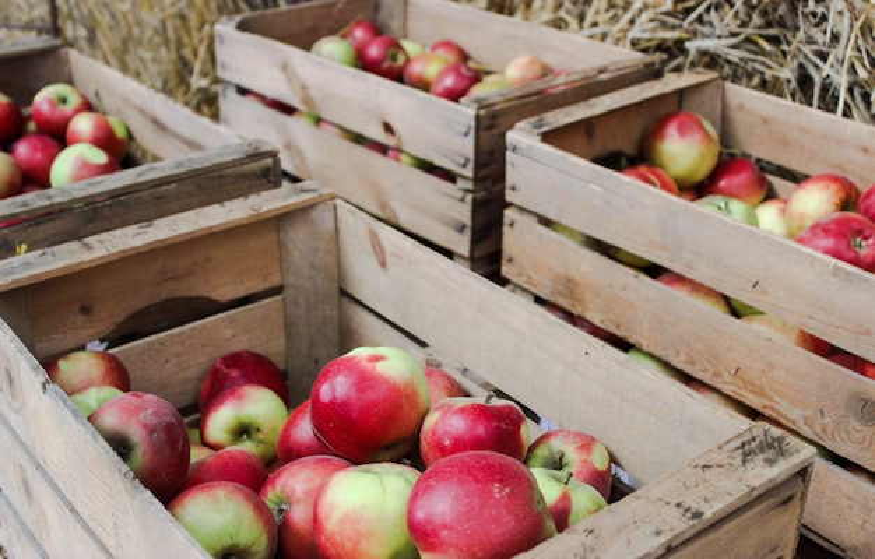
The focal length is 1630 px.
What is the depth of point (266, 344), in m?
1.318
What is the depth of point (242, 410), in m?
1.184
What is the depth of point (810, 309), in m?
1.203
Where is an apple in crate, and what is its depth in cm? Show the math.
Location: (369, 404)
Edge pixels: (324, 440), (418, 364)
Size in the image = sqrt((418 - 324)^2 + (440 - 364)^2) = 121 px
Actual size: about 7.9 cm
Distance from the camera = focal length * actual size / size in the image = 1630 * 7.9 / 121 = 106.4 cm
